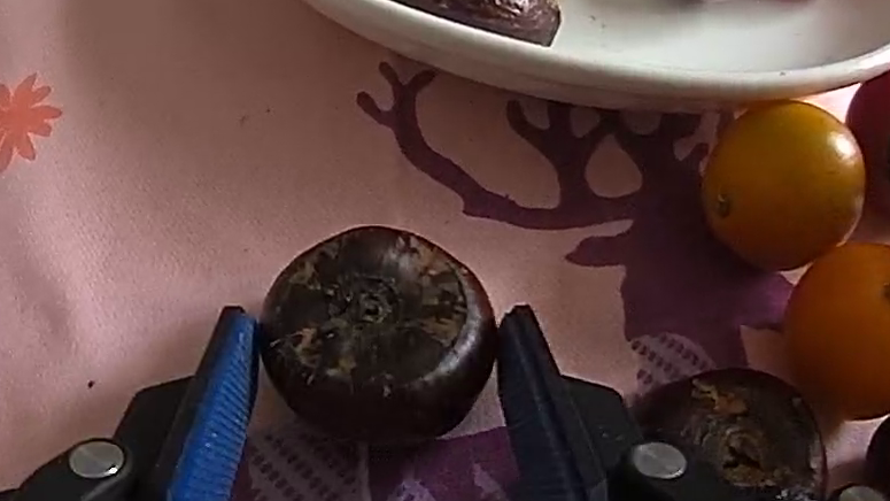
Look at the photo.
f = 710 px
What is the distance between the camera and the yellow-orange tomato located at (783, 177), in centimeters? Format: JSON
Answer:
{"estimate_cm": 12.3}
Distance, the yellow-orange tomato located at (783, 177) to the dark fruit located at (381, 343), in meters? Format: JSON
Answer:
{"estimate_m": 0.084}
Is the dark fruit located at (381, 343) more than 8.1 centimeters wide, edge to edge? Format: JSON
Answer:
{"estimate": false}
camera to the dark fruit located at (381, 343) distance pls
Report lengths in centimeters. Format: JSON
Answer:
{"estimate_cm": 11.1}
